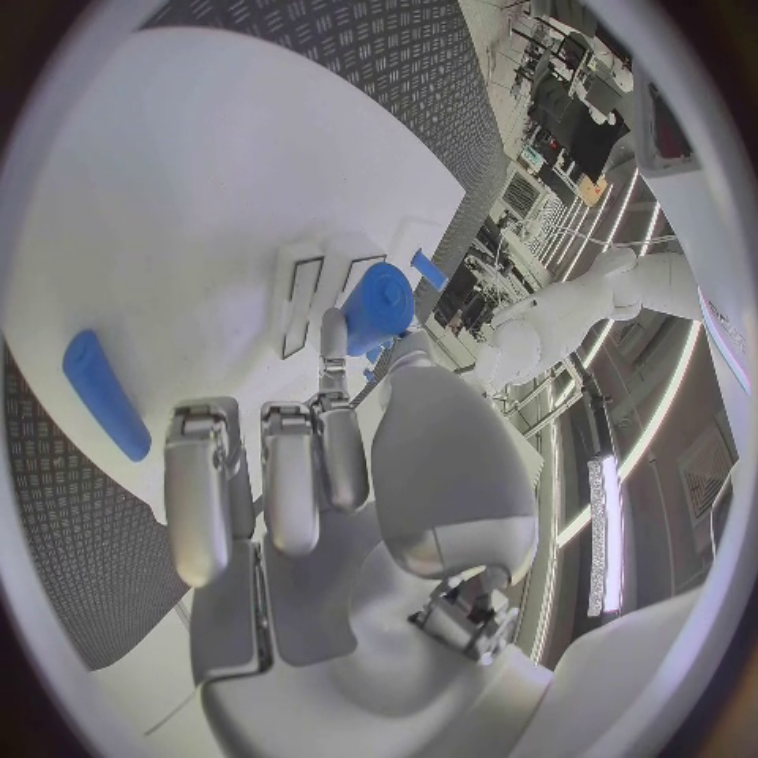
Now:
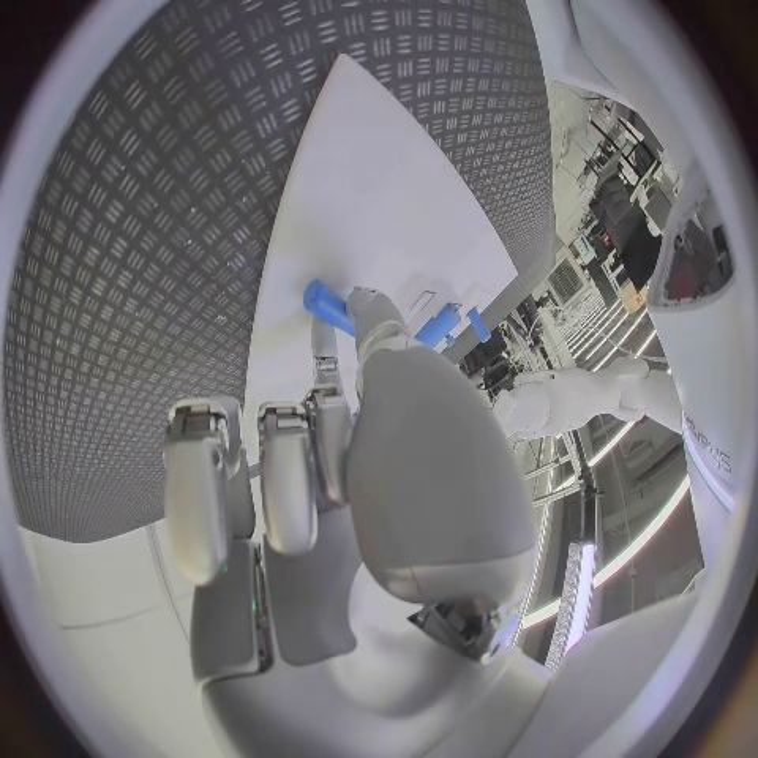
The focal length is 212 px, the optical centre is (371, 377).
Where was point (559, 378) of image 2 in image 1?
[542, 302]
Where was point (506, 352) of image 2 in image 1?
[478, 286]
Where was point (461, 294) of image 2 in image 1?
[391, 241]
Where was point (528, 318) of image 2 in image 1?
[492, 243]
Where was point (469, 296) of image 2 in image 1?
[406, 239]
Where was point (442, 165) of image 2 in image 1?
[219, 46]
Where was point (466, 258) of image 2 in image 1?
[372, 185]
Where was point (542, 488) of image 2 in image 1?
[544, 408]
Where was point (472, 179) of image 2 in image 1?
[313, 45]
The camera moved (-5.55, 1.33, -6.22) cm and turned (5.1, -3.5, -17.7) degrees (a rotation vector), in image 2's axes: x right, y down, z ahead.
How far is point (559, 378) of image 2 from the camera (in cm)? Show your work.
Match in image 1: (542, 302)
Lens distortion: too large to triangulate
Depth by eye ~ 33.8 cm
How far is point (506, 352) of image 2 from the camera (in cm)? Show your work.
Match in image 1: (478, 286)
Lens distortion: too large to triangulate
Depth by eye ~ 152.1 cm
